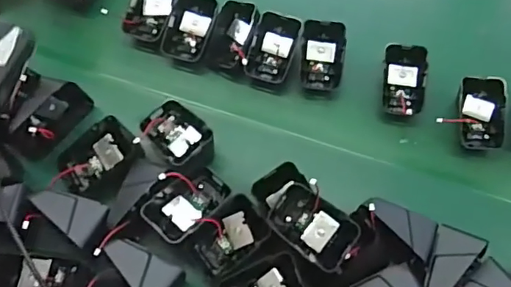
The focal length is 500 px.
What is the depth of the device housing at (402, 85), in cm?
50.0
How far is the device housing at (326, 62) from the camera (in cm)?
50.9
